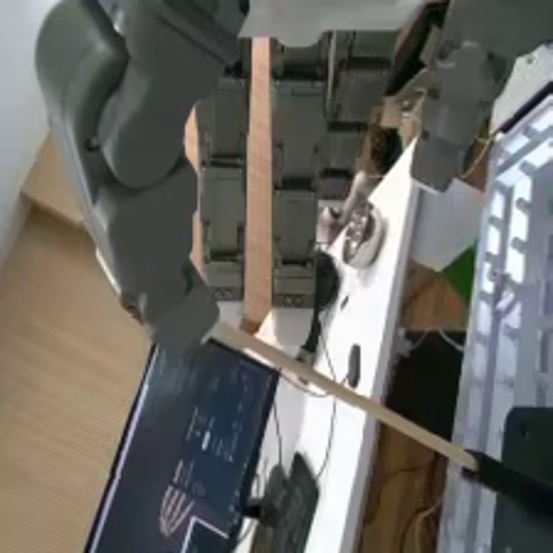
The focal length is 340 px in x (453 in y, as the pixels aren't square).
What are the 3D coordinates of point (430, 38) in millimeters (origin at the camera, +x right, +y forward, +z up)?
(874, 1944, 1036)

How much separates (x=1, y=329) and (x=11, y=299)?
16.1 cm

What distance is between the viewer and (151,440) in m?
0.810

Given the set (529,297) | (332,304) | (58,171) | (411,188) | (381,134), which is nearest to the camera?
(529,297)

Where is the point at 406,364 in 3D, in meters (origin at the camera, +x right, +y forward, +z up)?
(0.349, 0.934, -0.186)

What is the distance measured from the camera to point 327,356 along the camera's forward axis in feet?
2.585

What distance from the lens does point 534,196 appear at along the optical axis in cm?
23.6

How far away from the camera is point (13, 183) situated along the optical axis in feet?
7.370

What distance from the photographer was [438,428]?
2.397 feet

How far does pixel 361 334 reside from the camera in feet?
2.062

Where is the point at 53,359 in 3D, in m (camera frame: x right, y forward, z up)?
(-1.580, 2.334, -0.441)

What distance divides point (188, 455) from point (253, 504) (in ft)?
0.651

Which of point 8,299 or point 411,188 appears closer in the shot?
point 411,188

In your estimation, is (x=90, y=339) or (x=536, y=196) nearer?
(x=536, y=196)

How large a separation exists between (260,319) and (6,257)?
185.0cm

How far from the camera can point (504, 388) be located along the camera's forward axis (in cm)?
21.2

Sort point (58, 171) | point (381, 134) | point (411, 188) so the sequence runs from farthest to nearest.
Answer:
point (381, 134) → point (58, 171) → point (411, 188)

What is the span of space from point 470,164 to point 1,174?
2820 millimetres

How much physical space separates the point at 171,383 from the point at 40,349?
2.058 m

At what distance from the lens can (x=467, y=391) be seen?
236 mm

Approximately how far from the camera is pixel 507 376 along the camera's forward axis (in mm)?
213

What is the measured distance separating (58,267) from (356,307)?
2501mm
